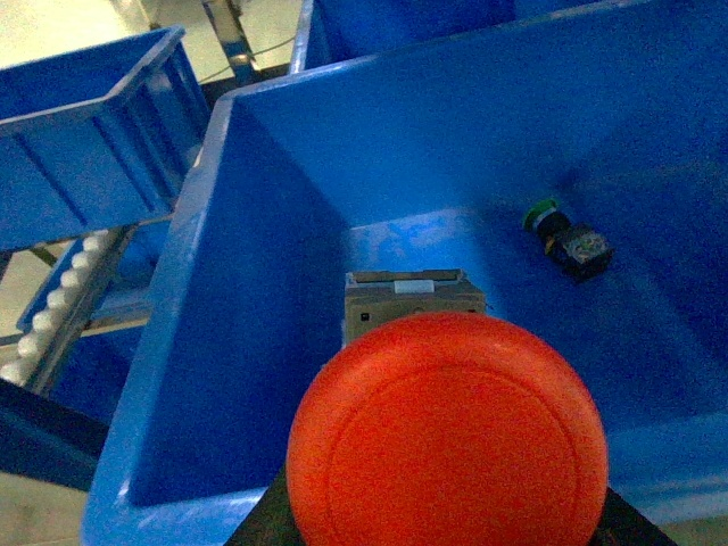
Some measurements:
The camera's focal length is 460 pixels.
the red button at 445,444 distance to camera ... 63 mm
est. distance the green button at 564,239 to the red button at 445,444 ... 357 mm
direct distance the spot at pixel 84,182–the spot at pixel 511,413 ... 659 mm
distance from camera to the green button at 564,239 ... 381 mm
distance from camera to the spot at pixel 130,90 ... 555 mm
